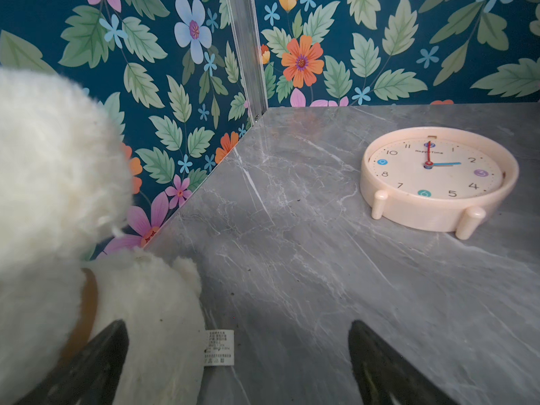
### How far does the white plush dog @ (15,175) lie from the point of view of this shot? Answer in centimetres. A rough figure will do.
5 centimetres

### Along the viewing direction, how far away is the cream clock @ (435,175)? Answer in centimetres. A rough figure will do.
25 centimetres

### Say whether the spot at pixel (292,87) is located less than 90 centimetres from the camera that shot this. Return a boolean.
True

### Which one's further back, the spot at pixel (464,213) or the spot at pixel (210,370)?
The spot at pixel (464,213)

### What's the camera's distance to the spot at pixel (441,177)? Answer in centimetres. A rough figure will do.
25 centimetres

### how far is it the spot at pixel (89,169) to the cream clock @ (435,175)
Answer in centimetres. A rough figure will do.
29 centimetres

